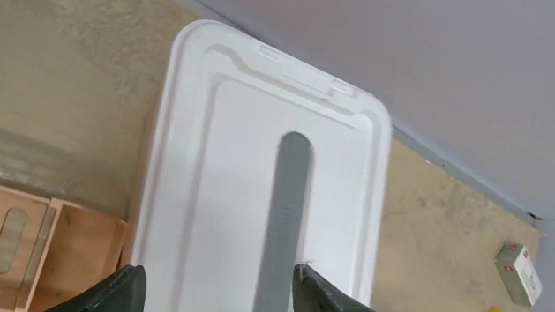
- How far does the arm still need to advance before the fingertips are even with the white lid @ 246,95 in centimetres? Round it. Use a full sentence.
- Counting only the direction the gripper points, the white lid @ 246,95 is ahead of the jaw tips by 16 centimeters.
- Lateral offset direction of the white lid @ 246,95 relative to the TCP: left or right? Use a full sentence.
- Compared with the jaws, the white lid @ 246,95 is off to the right.
